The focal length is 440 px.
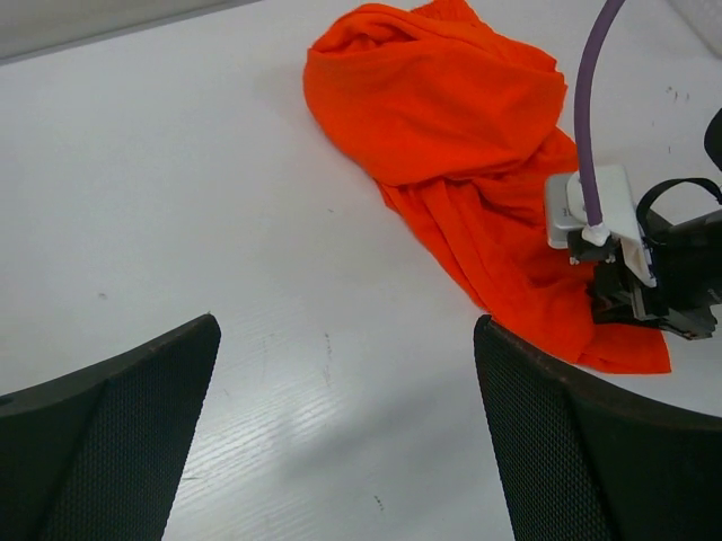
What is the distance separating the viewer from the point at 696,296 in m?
0.274

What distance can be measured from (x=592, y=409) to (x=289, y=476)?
31.4cm

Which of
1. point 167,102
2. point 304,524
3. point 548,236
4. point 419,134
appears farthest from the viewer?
point 167,102

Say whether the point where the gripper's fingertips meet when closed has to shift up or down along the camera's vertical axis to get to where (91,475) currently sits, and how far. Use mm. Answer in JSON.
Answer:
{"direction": "down", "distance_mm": 20}

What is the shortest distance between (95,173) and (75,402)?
16.36 inches

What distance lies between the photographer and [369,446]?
1.163 ft

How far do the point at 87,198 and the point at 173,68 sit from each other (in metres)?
0.171

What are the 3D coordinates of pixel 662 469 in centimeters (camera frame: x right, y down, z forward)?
(3.8, 2.5, 5.6)

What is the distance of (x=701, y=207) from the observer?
46.1 centimetres

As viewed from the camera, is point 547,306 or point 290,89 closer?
point 547,306

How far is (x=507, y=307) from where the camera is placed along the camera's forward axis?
378 mm

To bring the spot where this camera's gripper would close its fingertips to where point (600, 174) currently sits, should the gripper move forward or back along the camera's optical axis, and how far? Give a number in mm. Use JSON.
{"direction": "forward", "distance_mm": 121}

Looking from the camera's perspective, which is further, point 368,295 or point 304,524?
point 368,295

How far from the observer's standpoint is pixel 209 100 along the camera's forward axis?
1.503 ft

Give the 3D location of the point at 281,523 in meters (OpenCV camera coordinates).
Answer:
(-0.060, 0.187, 0.331)

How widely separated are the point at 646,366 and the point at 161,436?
41.8 cm

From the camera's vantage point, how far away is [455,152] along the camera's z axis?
388mm

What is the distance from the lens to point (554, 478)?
0.086 m

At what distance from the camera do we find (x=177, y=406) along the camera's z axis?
0.117 m

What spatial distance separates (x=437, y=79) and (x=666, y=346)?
1.023 feet

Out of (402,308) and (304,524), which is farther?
(402,308)

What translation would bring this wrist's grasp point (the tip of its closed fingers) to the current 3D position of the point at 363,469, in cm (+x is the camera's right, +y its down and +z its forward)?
(0.8, 13.7, 19.9)

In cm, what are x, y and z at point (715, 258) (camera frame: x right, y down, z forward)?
(21.1, -1.0, 26.0)

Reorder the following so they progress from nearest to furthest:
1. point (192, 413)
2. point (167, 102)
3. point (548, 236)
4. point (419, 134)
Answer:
1. point (192, 413)
2. point (548, 236)
3. point (419, 134)
4. point (167, 102)

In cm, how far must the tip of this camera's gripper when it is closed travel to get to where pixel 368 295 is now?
24.9

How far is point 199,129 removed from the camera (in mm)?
445

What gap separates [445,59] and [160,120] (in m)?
0.285
